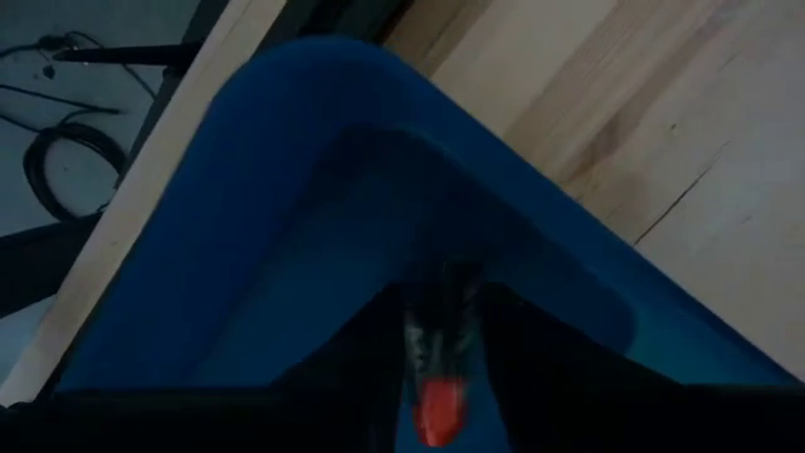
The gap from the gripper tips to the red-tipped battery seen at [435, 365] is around 0.7 inches.
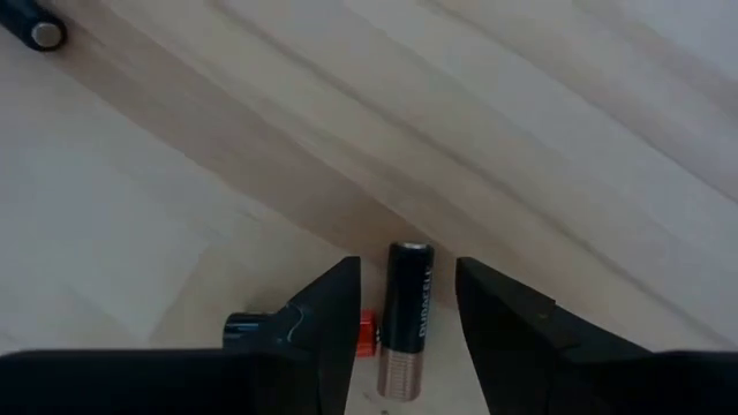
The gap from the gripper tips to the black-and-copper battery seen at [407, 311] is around 0.5 inches.
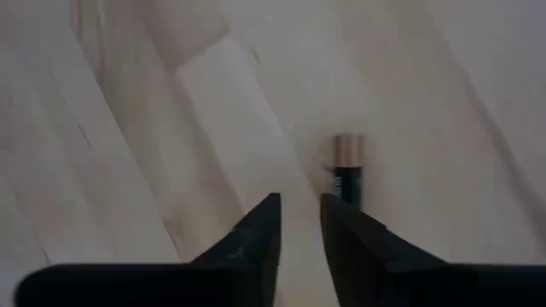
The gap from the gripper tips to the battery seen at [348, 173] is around 1.4 inches.
